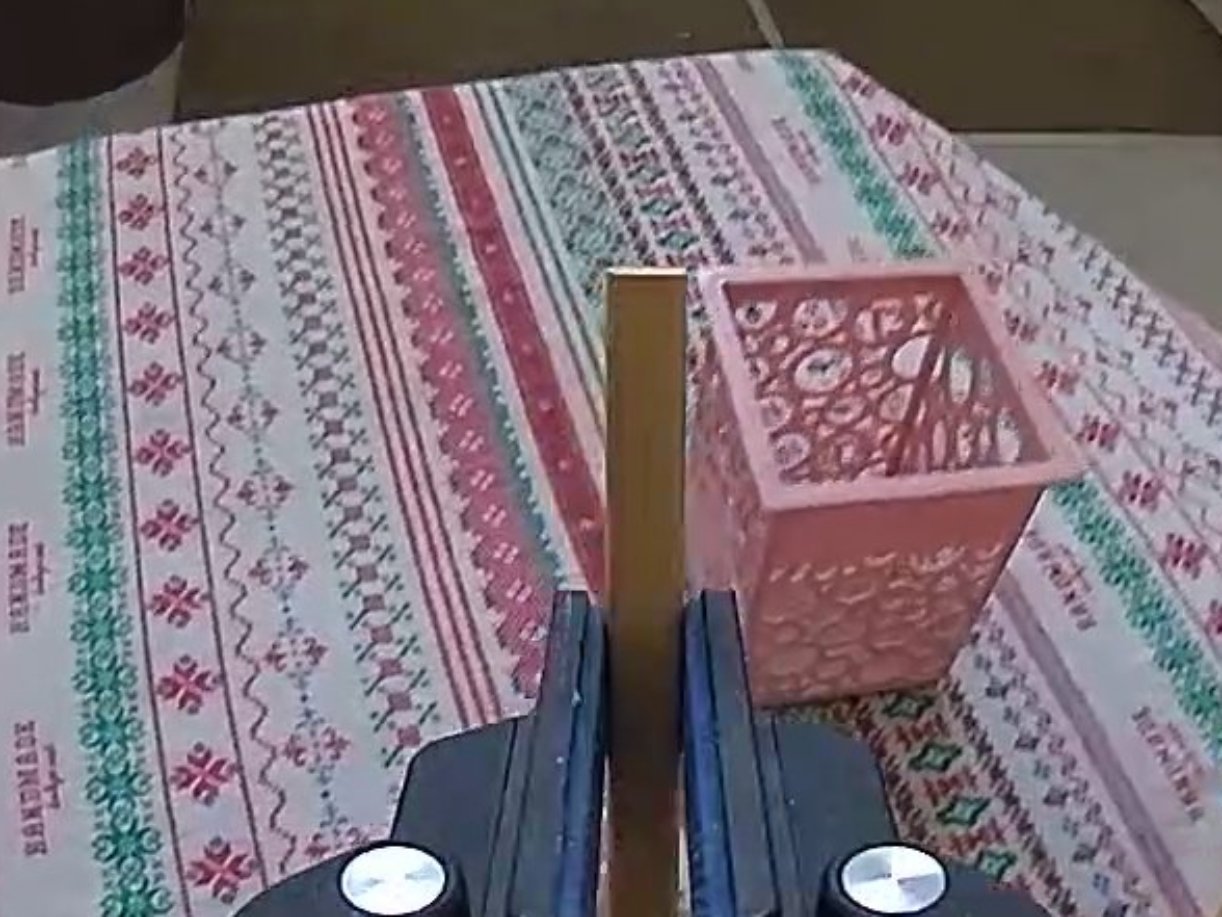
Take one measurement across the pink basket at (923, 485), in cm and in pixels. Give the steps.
Physical span ≈ 11.7 cm
Edge pixels: (879, 267), (889, 687)
Span in the image = √((889 − 879)² + (687 − 267)²) = 420 px
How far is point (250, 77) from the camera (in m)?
0.975
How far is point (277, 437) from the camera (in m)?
0.398
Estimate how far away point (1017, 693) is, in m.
0.359
